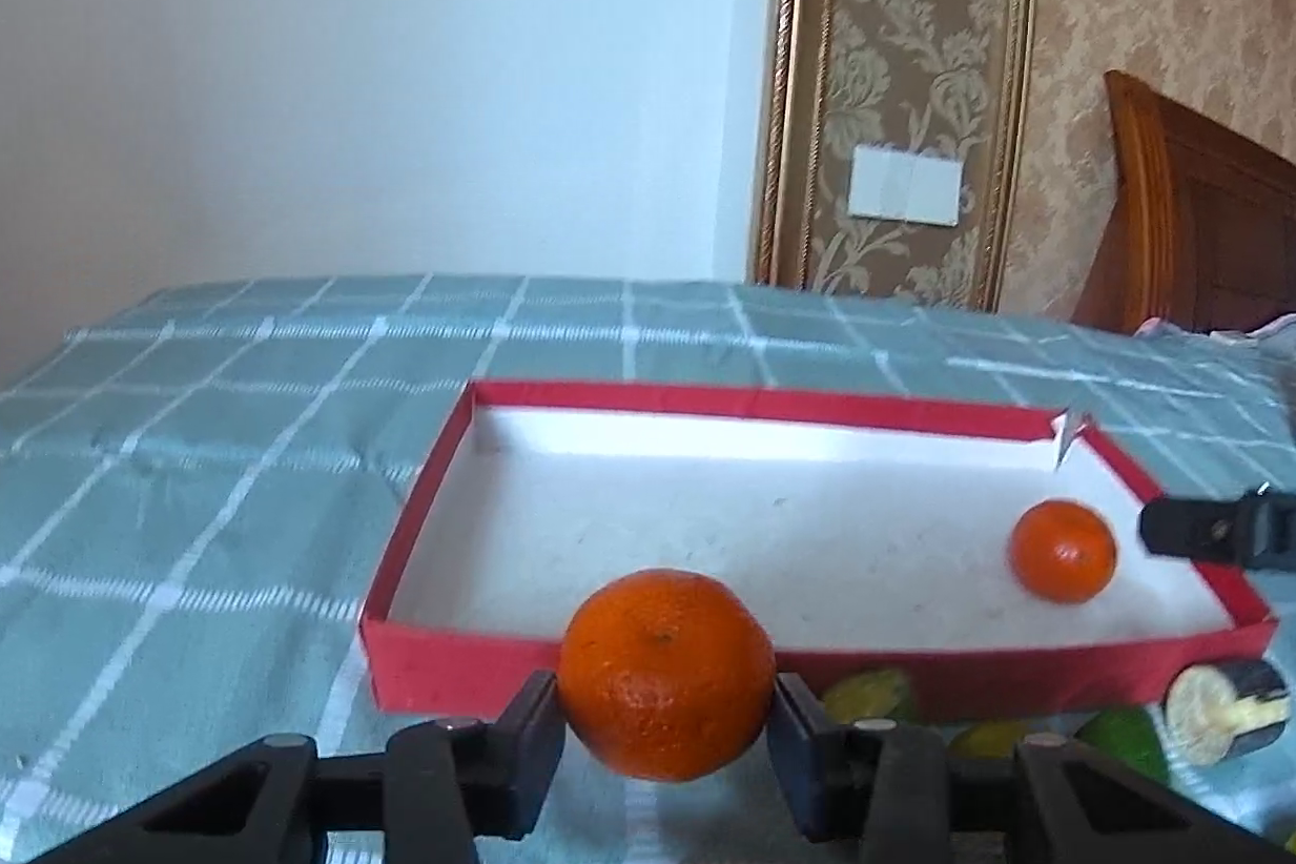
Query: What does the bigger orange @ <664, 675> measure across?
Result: Approximately 1.5 inches.
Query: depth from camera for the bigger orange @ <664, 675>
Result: Close to 5.2 inches.
